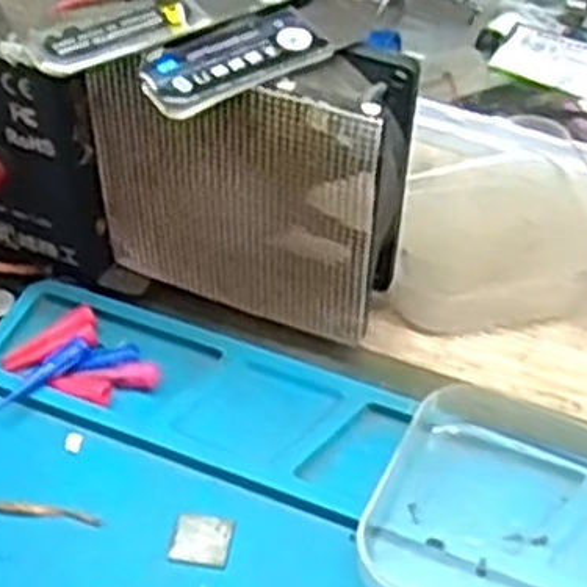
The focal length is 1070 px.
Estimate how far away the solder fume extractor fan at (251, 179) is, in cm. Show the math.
Edges: (96, 162), (409, 162)
Real span ≈ 8.5 cm
Apparent span = 409 - 96 = 313 px
Distance from the camera = focal length · real span / apparent span = 1070 · 8.5 / 313 = 29.1 cm
